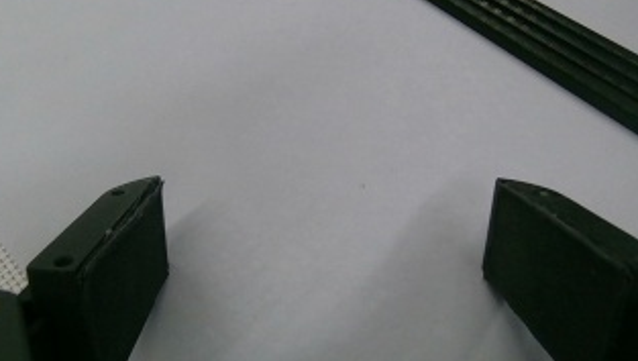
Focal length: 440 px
Seen from the camera, of pixel x=602, y=306 and the strips at x=569, y=49 the further one is the strips at x=569, y=49.
Pixel x=567, y=258 is at a depth of 7.1 cm.
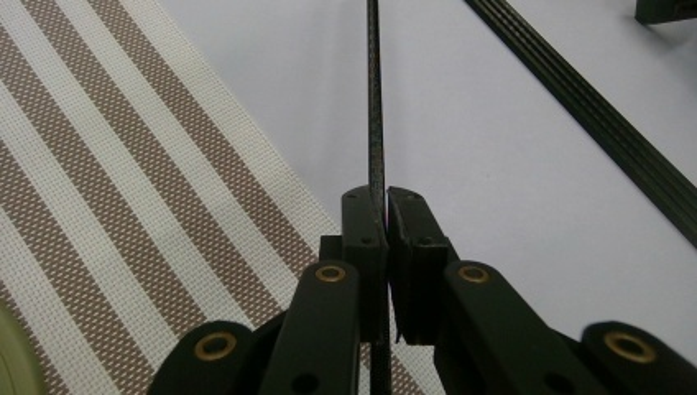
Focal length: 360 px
Seen from the camera, of the tabletop at x=526, y=163 and pixel x=209, y=226 the further one is the tabletop at x=526, y=163.
Pixel x=576, y=69 is at a depth of 19.5 cm.
